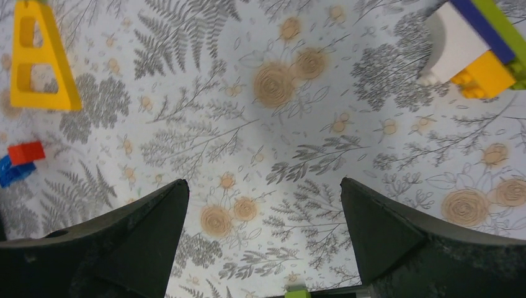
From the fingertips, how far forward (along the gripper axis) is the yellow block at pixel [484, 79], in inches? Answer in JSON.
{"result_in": 3.7}
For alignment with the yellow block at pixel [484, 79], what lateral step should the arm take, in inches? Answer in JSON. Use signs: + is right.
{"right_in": 6.7}
